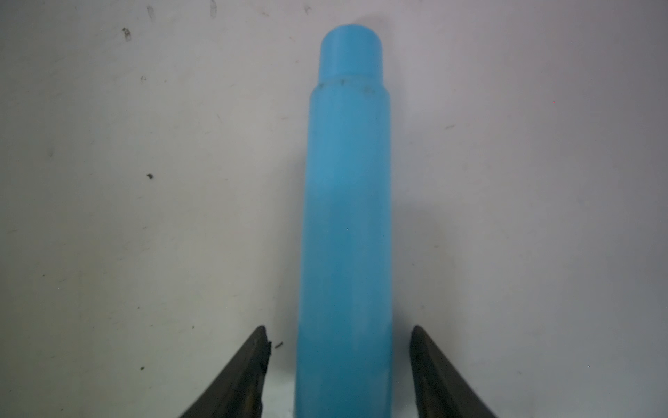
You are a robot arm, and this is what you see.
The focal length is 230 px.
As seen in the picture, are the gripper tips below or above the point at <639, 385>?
The gripper tips appear above the point at <639, 385> in the picture.

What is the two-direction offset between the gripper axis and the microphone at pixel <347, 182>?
Move 0.1 in to the right and 2.4 in up.

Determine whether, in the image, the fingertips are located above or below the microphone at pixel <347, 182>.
In the image, the fingertips are below the microphone at pixel <347, 182>.

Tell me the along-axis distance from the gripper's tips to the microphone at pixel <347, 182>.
About 0.4 in, forward only.

